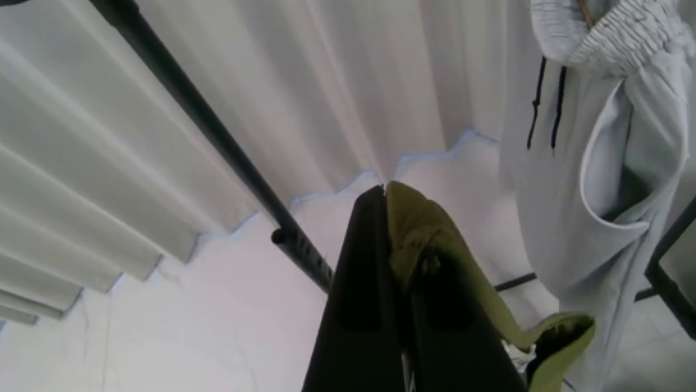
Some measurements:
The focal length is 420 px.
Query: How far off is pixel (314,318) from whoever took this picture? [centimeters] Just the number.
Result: 130.2
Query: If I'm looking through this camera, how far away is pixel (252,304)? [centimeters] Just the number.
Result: 139.3
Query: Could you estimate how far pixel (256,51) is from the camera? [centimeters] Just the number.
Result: 104.3
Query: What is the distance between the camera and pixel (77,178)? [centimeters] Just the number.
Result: 116.9
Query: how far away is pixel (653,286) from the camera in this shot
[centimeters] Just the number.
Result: 105.6
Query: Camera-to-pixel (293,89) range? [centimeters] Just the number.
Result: 115.3
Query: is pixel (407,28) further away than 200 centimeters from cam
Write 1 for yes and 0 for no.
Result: 0
